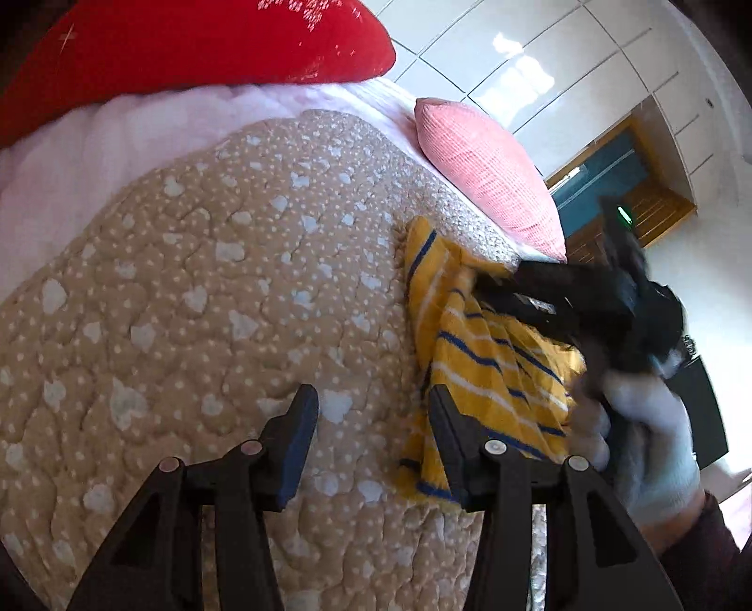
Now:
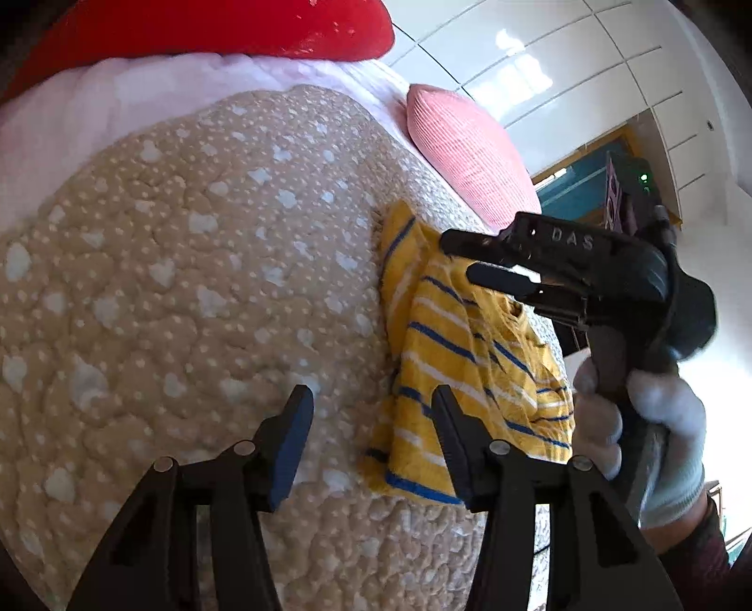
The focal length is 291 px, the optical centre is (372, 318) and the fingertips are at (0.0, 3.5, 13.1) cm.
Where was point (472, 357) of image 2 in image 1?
[497, 366]
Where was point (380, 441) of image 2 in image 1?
[413, 452]
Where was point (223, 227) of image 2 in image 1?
[249, 254]
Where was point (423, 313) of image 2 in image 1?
[451, 323]
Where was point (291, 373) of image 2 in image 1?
[323, 390]
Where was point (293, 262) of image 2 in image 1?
[319, 284]
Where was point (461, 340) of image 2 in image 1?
[485, 350]
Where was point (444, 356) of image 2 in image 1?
[471, 366]
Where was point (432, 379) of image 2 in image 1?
[461, 388]
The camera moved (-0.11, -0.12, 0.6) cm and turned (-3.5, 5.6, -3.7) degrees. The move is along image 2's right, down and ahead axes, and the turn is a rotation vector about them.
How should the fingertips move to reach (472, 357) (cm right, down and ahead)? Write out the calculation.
Match in image 1: (497, 366)
Lens distortion: too large to triangulate
Estimated depth ≈ 16.8 cm
Right of the camera ≈ 6.1 cm
Down from the camera ≈ 2.4 cm
Offset = (right, down, depth) - fingertips = (6.1, 2.4, 16.8) - (0.0, 3.5, 13.1) = (6.1, -1.1, 3.7) cm
Would the fingertips close on that exact spot? no
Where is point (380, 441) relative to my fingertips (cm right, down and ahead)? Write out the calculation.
Match in image 1: (413, 452)
Lens distortion: too large to triangulate
Estimated depth ≈ 15.1 cm
Right of the camera ≈ 0.4 cm
Down from the camera ≈ 6.8 cm
Offset = (right, down, depth) - fingertips = (0.4, 6.8, 15.1) - (0.0, 3.5, 13.1) = (0.4, 3.3, 2.0) cm
Would the fingertips close on that exact spot? no
